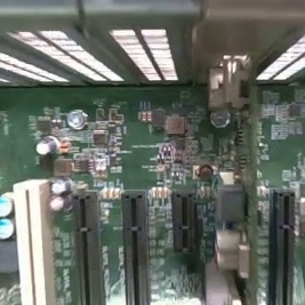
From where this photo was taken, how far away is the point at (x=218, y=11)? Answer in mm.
The depth is 81 mm.
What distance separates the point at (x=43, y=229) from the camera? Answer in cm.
Roughly 18.5 cm from the viewpoint.
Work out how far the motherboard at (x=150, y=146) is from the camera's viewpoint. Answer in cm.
It's about 18.9 cm away.
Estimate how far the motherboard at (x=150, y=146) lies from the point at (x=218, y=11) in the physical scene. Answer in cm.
Around 11.1 cm, point to point.
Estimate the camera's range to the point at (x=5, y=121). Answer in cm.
Roughly 19.4 cm from the viewpoint.
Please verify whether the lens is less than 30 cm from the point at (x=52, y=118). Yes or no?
Yes
